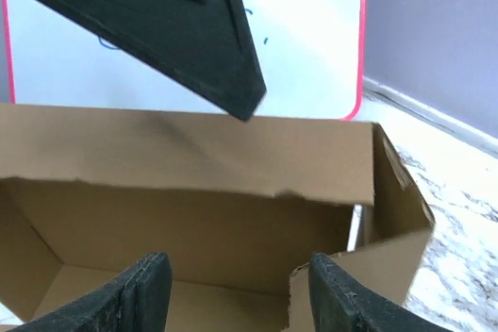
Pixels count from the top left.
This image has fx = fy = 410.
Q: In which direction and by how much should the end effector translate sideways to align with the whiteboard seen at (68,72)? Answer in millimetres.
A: left: 212 millimetres
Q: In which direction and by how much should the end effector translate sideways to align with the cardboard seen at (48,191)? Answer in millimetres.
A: left: 141 millimetres
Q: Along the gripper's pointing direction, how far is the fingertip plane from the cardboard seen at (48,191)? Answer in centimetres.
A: 11.6 centimetres
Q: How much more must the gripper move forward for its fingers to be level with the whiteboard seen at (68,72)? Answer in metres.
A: 0.353 metres
